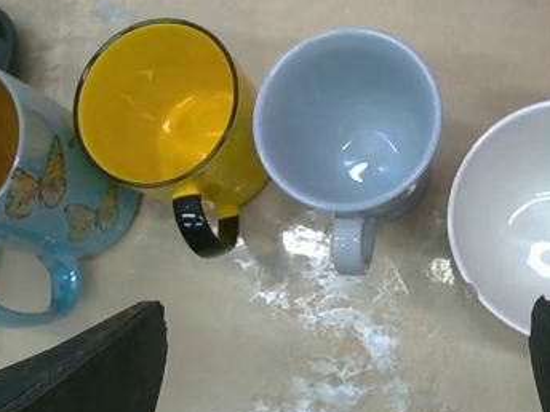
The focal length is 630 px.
Q: Camera distance of the spot at (275,53)? Report lengths in millimeters. A rough figure will do. Just the number.
A: 405
Q: Camera distance of the grey mug at (347,110)? Report lengths in millimeters. A rough figure will do. Just the number.
A: 335
Q: Camera distance of the yellow mug at (157,110)? Report lengths in millimeters. A rough figure will do. Just the number.
A: 391
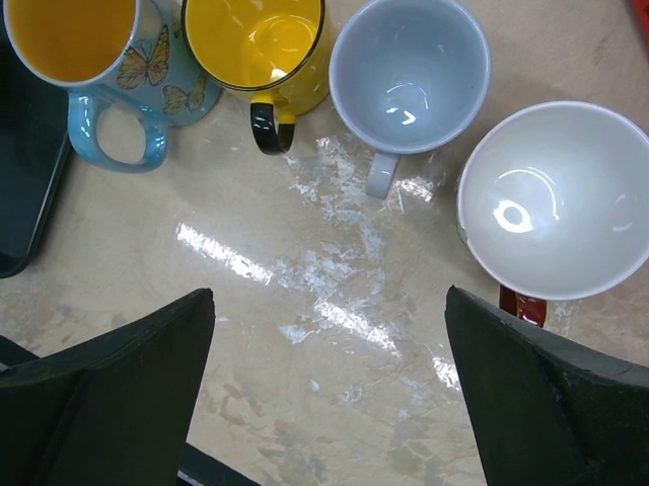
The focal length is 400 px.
Q: Camera distance of the blue butterfly mug at (86,51)? Report lengths in millimeters. A rough figure will do. Just the number.
A: 261
Q: Camera distance of the yellow mug at (254,41)? Report lengths in millimeters. A rough figure will do. Just the number.
A: 307
Q: Camera distance of the grey-white mug at (410,71)? Report lengths in millimeters. A rough figure will do. Just the number.
A: 267
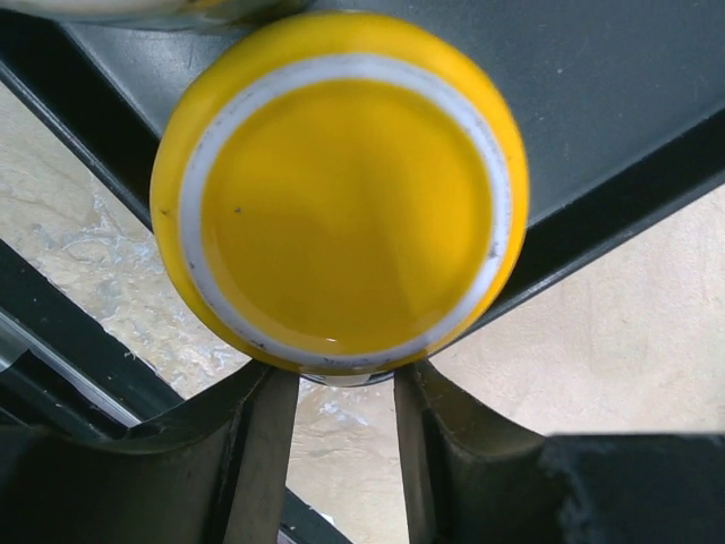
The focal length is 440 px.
Q: Camera distance of the yellow mug at (346,215)? Report lengths in millimeters. A rough figure will do. Just the number.
A: 88
Q: Camera distance of the black tray at (634,102)? Report lengths in millimeters. A rough figure will do. Just the number.
A: 174
Q: Camera distance of the spot at (393,516)? Report lengths in millimeters. A rough figure will do. Just the number.
A: 274
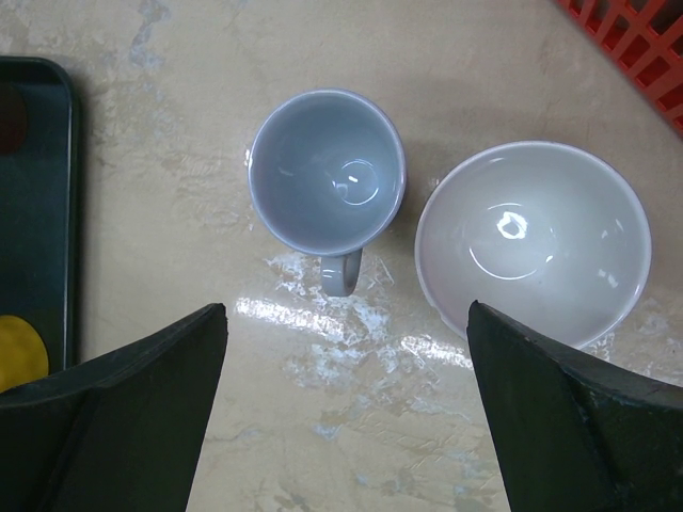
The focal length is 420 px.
Q: Camera distance of the grey-blue mug at (326,176)? Report lengths in millimeters. A rough figure will do. Just the number.
A: 284
Q: Camera distance of the white bowl at (534,245)? Report lengths in millimeters. A rough figure will do. Just the number.
A: 274
Q: Camera distance of the spot at (310,20)? Report lengths in millimeters. A rough figure will do. Just the number.
A: 305
